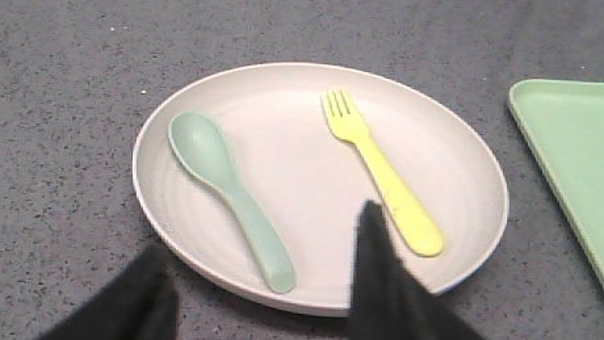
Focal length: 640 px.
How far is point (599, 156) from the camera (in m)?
0.46
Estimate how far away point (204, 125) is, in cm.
42.3
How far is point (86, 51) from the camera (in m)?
0.53
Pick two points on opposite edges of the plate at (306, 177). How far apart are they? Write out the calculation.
Actual span ≈ 21.6 cm
Edges: (135, 189), (506, 189)
Apparent span = 506 − 135 = 371 px
